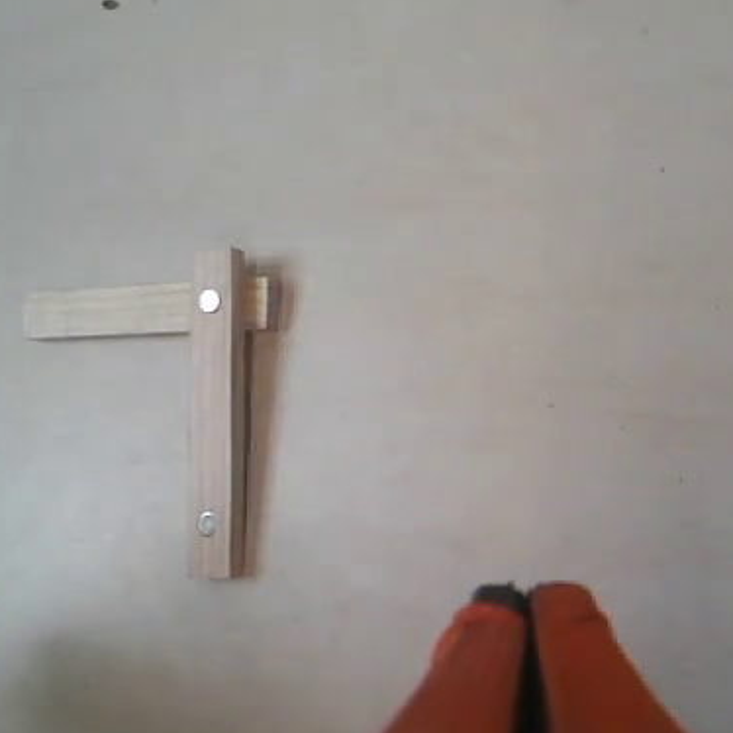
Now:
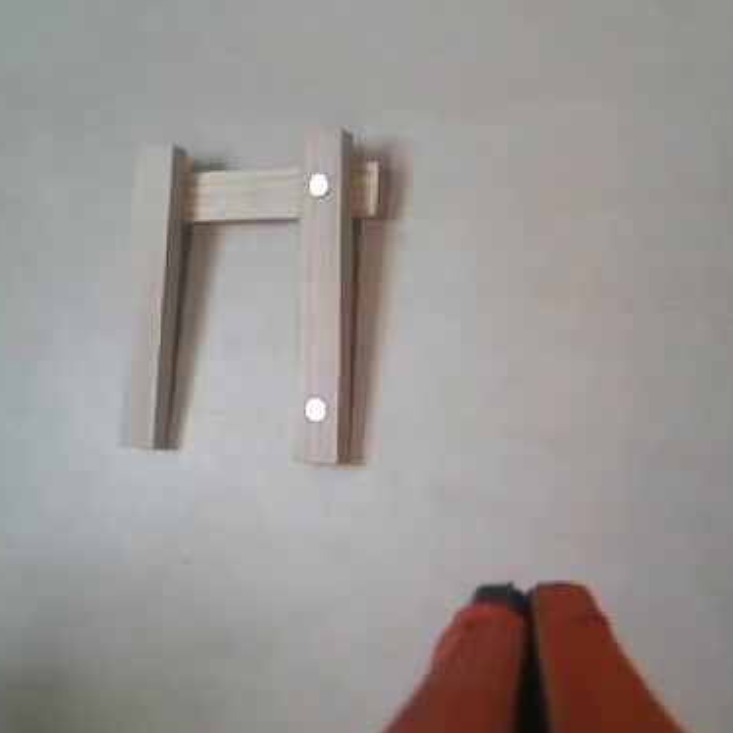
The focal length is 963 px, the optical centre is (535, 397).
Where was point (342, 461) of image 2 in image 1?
[235, 575]
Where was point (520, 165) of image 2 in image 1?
[404, 275]
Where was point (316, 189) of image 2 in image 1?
[206, 304]
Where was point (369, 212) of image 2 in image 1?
[260, 325]
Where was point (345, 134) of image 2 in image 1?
[236, 251]
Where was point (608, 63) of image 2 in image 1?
[483, 178]
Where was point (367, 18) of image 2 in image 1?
[252, 139]
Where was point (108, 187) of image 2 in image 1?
out of view
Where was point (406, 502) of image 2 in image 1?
[304, 613]
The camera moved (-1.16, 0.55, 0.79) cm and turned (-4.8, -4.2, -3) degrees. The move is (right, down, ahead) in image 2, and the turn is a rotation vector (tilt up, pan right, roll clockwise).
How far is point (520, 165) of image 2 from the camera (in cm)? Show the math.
Match in image 1: (404, 275)
Lens distortion: small
Without the rotation = (404, 275) rotated by (4.8, 4.2, 3) degrees = (483, 188)
Parallax in x = 483 − 520 = -37 px
Pixels from centre = 483 − 535 = -52 px
Depth = (focal length × move right − pixels from centre × move ahead) ÷ parallax = (963 × (-1.16) − (-52) × 0.79) ÷ (-37) = (-1117.08 − (-41.08)) ÷ (-37) = -1076 ÷ (-37) = 29.1 cm
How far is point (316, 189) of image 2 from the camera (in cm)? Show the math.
Match in image 1: (206, 304)
Lens distortion: small
Without the rotation = (206, 304) rotated by (4.8, 4.2, 3) degrees = (287, 209)
Parallax in x = 287 − 316 = -29 px
Pixels from centre = 287 − 535 = -248 px
Depth = (focal length × move right − pixels from centre × move ahead) ÷ parallax = (963 × (-1.16) − (-248) × 0.79) ÷ (-29) = (-1117.08 − (-195.92)) ÷ (-29) = -921.16 ÷ (-29) = 31.8 cm
